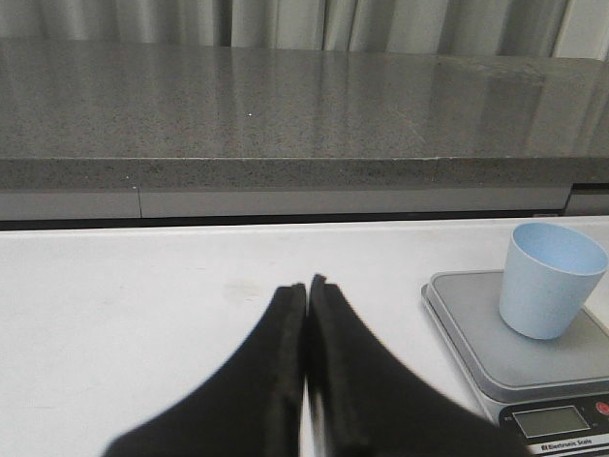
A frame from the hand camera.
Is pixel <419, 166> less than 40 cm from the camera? no
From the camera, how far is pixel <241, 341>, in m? Approximately 0.450 m.
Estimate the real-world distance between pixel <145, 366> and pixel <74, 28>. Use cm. ~87.8 cm
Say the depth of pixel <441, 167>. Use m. It's 0.604 m away.
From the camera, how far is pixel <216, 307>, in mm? Roughly 485 mm from the viewpoint.
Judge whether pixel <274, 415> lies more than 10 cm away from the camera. no
